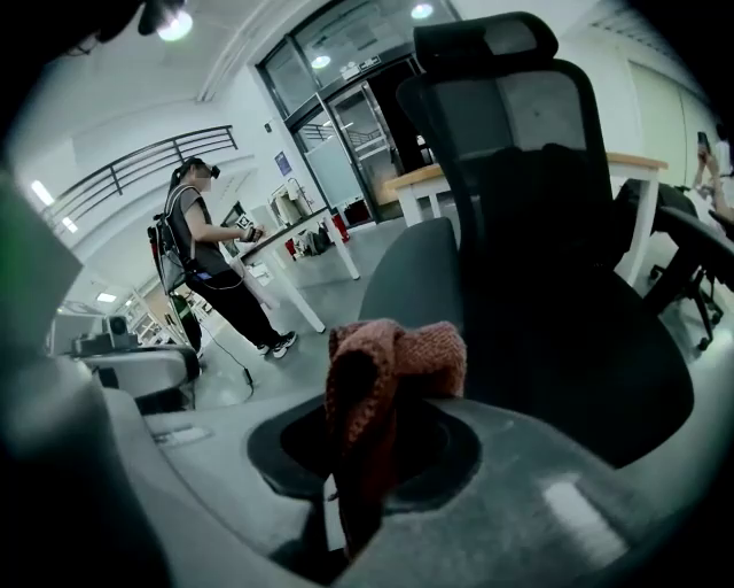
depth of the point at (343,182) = 2.95 m
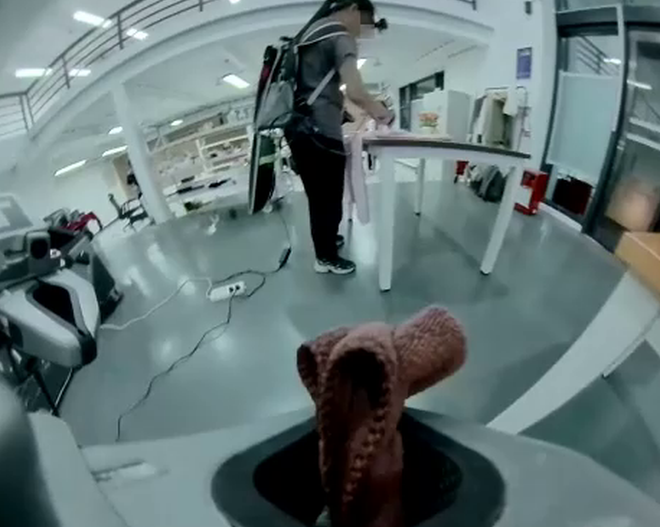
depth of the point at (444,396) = 0.63 m
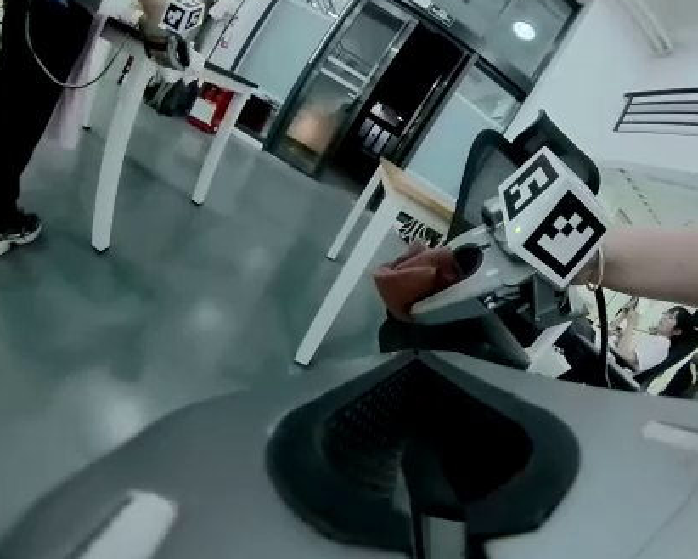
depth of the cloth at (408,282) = 0.24 m
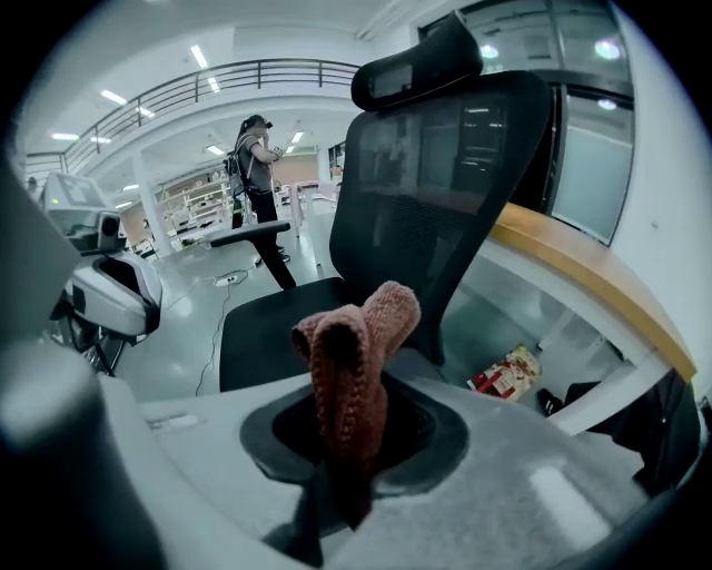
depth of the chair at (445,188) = 0.23 m
